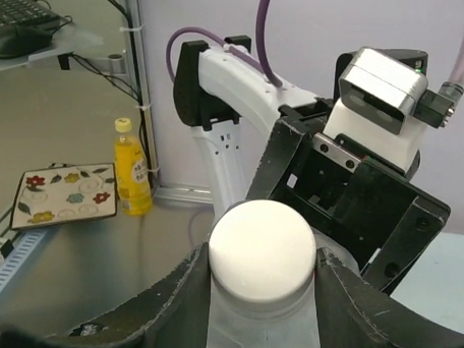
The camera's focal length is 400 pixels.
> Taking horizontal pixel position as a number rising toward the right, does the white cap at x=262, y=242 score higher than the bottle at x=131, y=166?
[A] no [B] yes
B
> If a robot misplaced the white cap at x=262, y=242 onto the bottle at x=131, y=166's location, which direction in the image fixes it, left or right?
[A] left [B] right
B
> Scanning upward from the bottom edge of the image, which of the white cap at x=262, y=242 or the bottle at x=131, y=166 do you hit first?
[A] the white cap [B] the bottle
A
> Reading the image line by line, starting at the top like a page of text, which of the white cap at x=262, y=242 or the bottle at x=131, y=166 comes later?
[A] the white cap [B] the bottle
A
